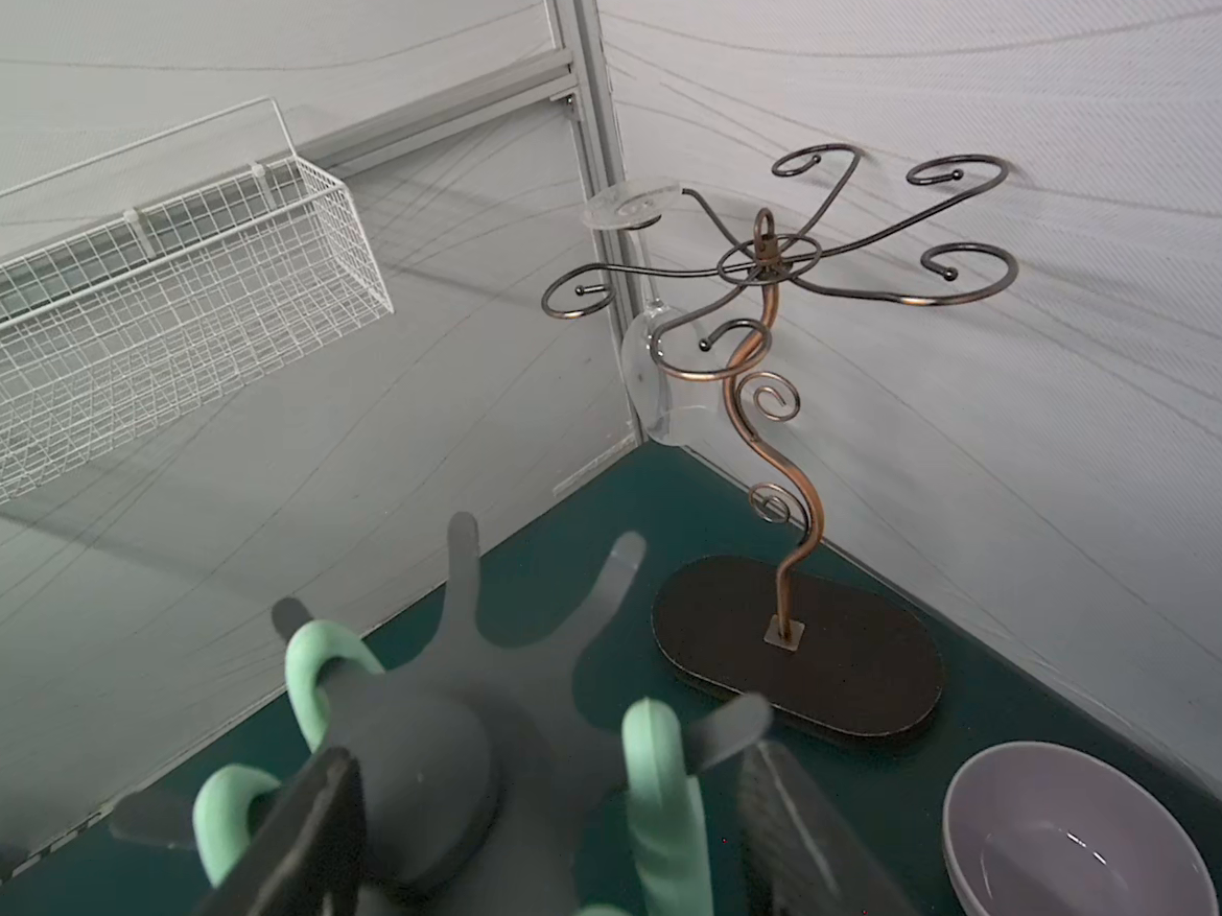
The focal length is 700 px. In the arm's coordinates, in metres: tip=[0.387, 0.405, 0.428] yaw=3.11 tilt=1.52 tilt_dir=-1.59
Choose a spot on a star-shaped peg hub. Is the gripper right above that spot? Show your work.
Star-shaped peg hub: pixel (425, 783)
Going straight down, the gripper lands at: (574, 880)
Gap right in the image ≈ -0.021 m
Gap up in the image ≈ 0.008 m
Image right, in the arm's axes = (cos(yaw), sin(yaw)) = (cos(3.11), sin(3.11)) = (-1.000, 0.032)
Image up, in the arm's axes = (-sin(yaw), cos(yaw)) = (-0.032, -1.000)
Move = gap right × image right + gap up × image up = -0.021 × (-1.000, 0.032) + 0.008 × (-0.032, -1.000) = (0.021, -0.009) m
Goal = tip + move = (0.387, 0.405) + (0.021, -0.009) = (0.408, 0.396) m
Distance to move = √(0.021² + (-0.009)²) = 0.023 m
Lined up (within 0.02 m)? 0.023 ≥ 0.02, so no
